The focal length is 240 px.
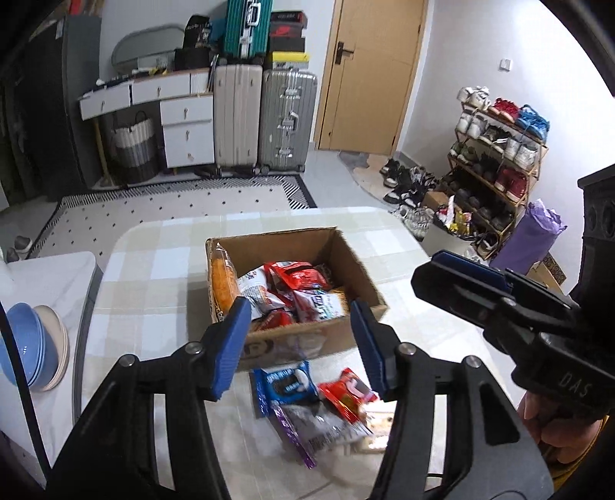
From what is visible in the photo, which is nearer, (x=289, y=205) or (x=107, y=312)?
(x=107, y=312)

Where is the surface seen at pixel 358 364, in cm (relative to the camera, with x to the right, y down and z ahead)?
(10.2, 20.9, 36.4)

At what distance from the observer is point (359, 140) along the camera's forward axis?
271.3cm

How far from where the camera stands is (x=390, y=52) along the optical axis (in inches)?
75.25

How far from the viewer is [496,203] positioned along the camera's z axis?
1.478 meters

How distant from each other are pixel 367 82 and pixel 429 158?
1187 millimetres

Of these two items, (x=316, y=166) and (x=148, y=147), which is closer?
(x=148, y=147)

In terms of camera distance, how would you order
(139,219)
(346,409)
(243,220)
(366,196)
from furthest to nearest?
(366,196), (139,219), (243,220), (346,409)

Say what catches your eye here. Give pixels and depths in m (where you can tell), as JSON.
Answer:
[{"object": "tabletop", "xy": [154, 245], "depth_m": 0.499}, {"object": "blue pack", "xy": [286, 382], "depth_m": 0.319}, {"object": "orange packet", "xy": [223, 285]}, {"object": "purple-edged bag", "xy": [308, 427], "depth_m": 0.264}, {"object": "box", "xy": [358, 269]}, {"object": "red pack", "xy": [346, 396], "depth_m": 0.294}]

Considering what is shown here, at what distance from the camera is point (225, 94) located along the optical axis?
1494 mm

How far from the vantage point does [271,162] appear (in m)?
1.989

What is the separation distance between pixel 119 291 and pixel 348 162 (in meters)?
2.479

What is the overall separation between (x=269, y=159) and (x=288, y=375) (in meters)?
1.903

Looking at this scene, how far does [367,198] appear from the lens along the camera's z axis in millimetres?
1905

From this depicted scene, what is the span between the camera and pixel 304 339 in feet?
0.997

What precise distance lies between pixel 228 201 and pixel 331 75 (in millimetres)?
1793

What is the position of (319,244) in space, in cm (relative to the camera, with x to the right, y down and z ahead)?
(3.8, 0.1, 44.1)

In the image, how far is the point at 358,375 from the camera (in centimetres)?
34.4
